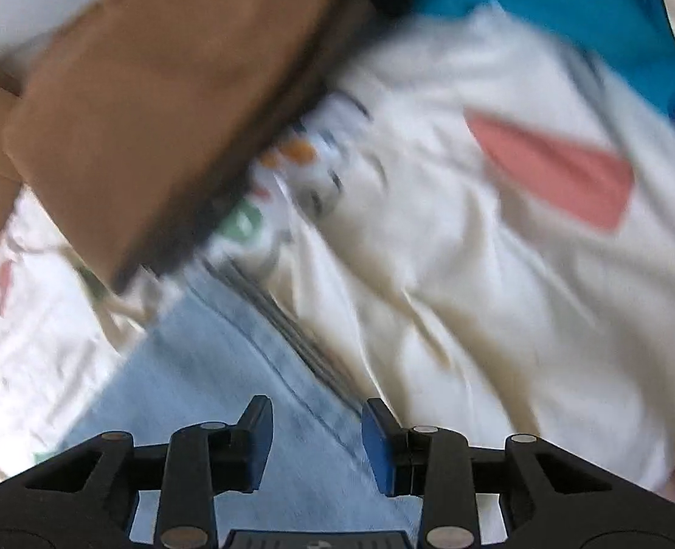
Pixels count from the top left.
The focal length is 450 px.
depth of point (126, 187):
28.3 cm
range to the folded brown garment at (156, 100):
28.7 cm
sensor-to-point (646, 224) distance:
18.6 cm
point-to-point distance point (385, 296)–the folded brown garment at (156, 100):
20.9 cm
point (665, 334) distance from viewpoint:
16.4 cm
